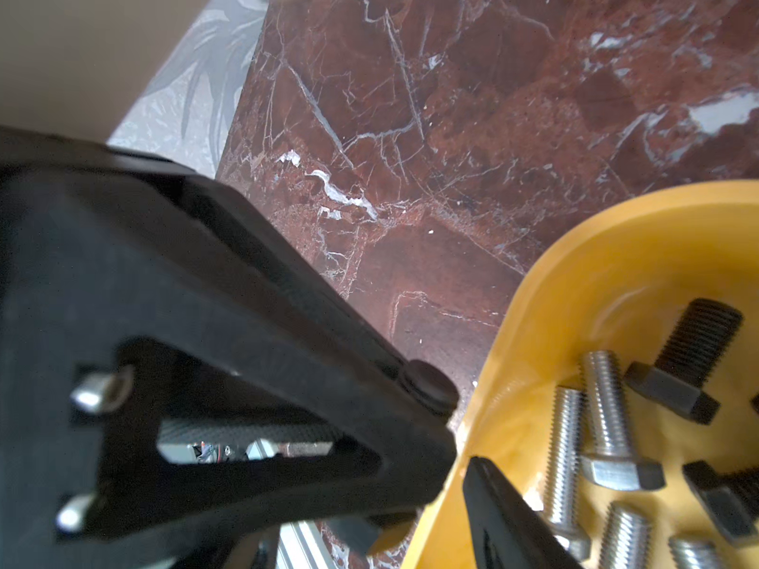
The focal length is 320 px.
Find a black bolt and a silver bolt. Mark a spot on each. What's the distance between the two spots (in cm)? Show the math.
Black bolt: pixel (670, 383), depth ≈ 11.5 cm
Silver bolt: pixel (616, 468), depth ≈ 12.2 cm
Difference across the image ≈ 3.5 cm
Depth difference = 12.2 - 11.5 = 0.7 cm
Total distance = √(difference across the image² + depth difference²) = √(3.5² + 0.7²) = 3.6 cm
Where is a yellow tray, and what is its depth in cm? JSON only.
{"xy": [740, 244], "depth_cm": 9.9}
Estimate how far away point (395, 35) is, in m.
0.273
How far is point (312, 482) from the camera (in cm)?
6.6
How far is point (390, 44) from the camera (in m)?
0.277
